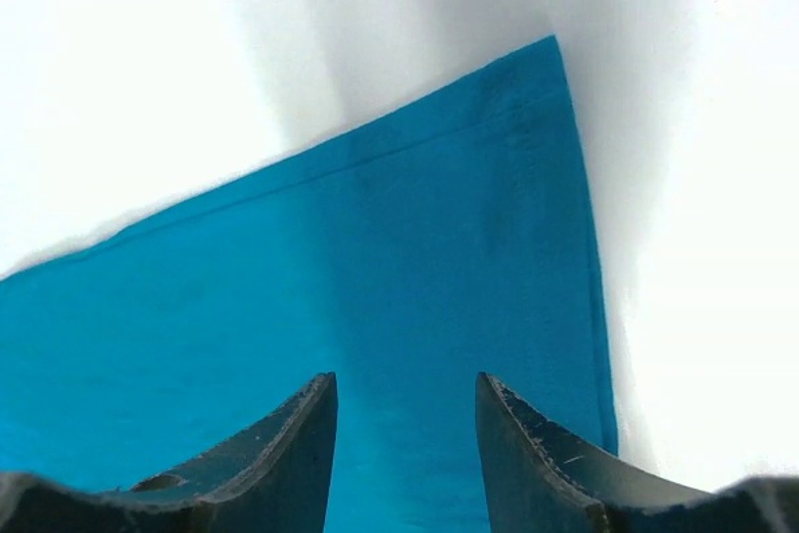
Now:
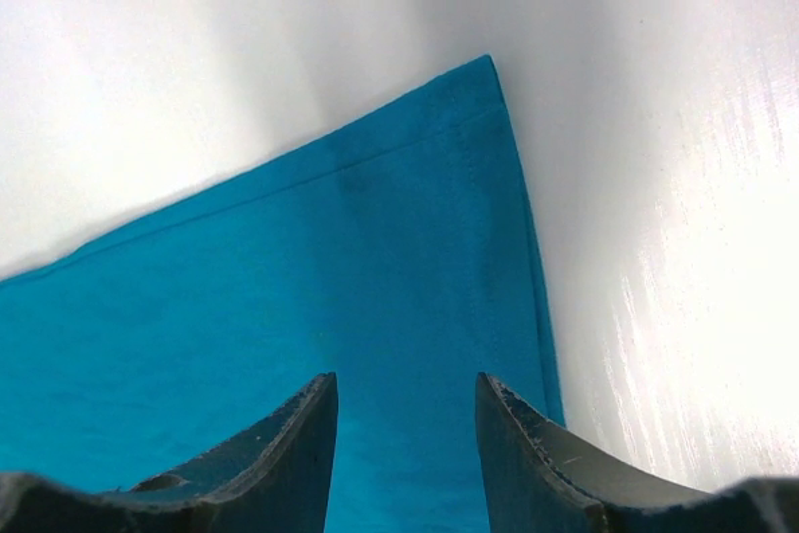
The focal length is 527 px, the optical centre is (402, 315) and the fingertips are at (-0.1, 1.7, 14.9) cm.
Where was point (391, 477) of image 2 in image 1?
[427, 466]
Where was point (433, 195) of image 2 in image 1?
[486, 179]
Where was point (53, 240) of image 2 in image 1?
[94, 223]
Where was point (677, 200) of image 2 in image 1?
[736, 188]
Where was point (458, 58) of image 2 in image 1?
[519, 40]
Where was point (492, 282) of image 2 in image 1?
[546, 268]
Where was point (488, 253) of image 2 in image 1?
[543, 238]
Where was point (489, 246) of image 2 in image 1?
[544, 231]
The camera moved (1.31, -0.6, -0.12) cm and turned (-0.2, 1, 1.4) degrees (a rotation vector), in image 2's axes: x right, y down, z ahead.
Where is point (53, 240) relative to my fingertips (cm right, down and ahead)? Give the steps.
Match in image 1: (94, 223)
Lens distortion: small
With the camera's turn undone = (94, 223) rotated by (0.2, -1, -1.4) degrees = (79, 228)
Shift in x = 79 − 53 = 26 px
Pixels from centre = 79 − 402 = -323 px
Depth = (focal length × move right − pixels from centre × move ahead) ÷ shift = (527 × 1.31 − (-323) × (-0.12)) ÷ 26 = (690.37 − 38.76) ÷ 26 = 651.61 ÷ 26 = 25.1 cm
Right of the camera ≈ -16.8 cm
Down from the camera ≈ -3.5 cm
Offset = (right, down, depth) − fingertips = (-16.8, -3.5, 25.1) − (-0.1, 1.7, 14.9) = (-16.7, -5.2, 10.2) cm
If I closed now, would that point be between the fingertips? no
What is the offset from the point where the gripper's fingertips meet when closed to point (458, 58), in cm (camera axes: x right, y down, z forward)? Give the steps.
Match in image 1: (519, 40)
Lens distortion: small
With the camera's turn undone = (519, 40) rotated by (0.2, -1, -1.4) degrees = (503, 36)
Shift in x = 503 − 458 = 45 px
Pixels from centre = 503 − 402 = 101 px
Depth = (focal length × move right − pixels from centre × move ahead) ÷ shift = (527 × 1.31 − 101 × (-0.12)) ÷ 45 = (690.37 − (-12.12)) ÷ 45 = 702.49 ÷ 45 = 15.6 cm
Right of the camera = (x − centre x) × depth ÷ focal length = (458 − 402) × 15.6 ÷ 527 = 1.7 cm
Down from the camera = (y − centre y) × depth ÷ focal length = (58 − 315) × 15.6 ÷ 527 = -7.6 cm
Offset = (right, down, depth) − fingertips = (1.7, -7.6, 15.6) − (-0.1, 1.7, 14.9) = (1.8, -9.3, 0.7) cm
If I closed now, would that point be between the fingertips? no
